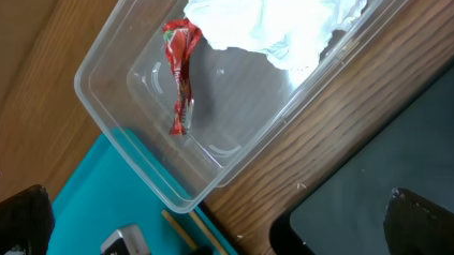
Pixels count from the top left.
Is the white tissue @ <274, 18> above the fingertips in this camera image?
yes
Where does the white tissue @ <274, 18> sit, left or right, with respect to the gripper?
right
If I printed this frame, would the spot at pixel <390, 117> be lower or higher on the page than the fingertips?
higher
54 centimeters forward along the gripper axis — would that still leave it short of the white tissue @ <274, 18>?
no
